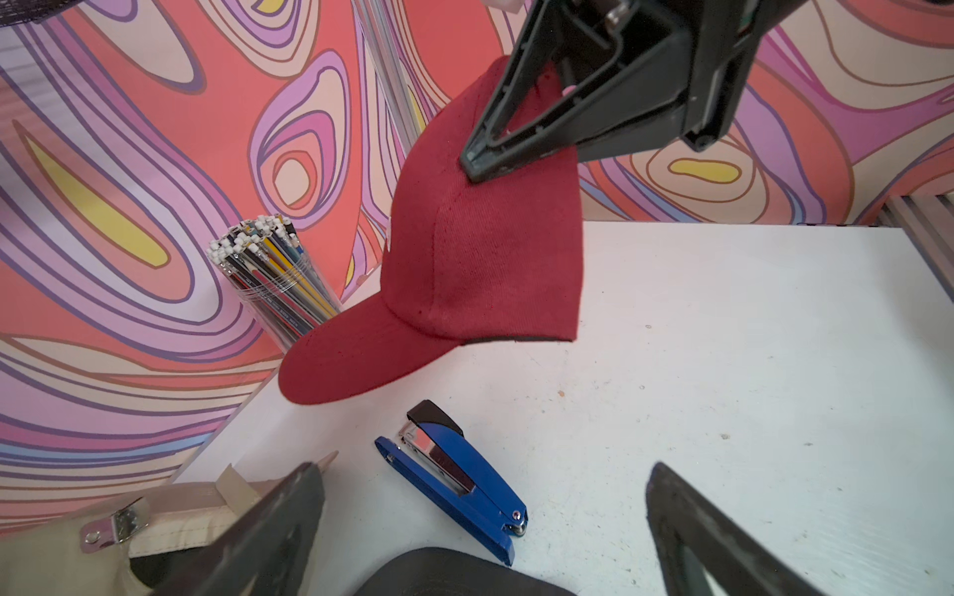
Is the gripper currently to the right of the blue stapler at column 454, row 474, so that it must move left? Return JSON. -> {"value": true}
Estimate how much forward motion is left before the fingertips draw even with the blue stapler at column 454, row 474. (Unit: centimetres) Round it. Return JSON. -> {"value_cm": 12}
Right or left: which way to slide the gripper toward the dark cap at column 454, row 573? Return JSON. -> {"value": "left"}
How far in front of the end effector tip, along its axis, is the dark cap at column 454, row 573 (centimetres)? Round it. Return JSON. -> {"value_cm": 7}
